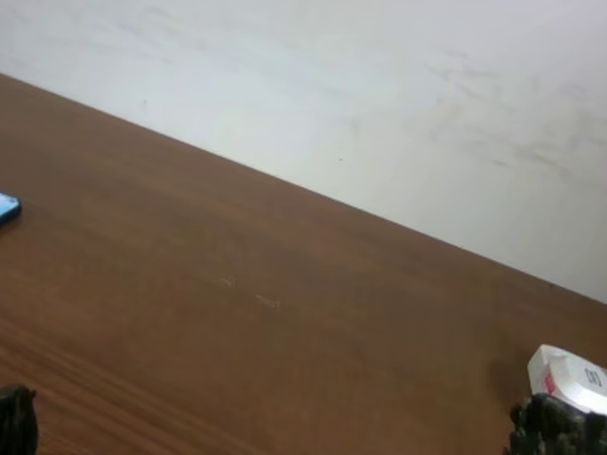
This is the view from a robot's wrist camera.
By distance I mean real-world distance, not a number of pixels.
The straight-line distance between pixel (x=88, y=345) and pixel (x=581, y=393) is thirteen inches.
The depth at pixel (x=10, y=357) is twelve inches.
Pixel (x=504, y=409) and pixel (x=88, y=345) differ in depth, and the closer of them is pixel (x=88, y=345).
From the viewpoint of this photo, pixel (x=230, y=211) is twenty-one inches away.
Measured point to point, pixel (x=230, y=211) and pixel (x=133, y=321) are eight inches apart.
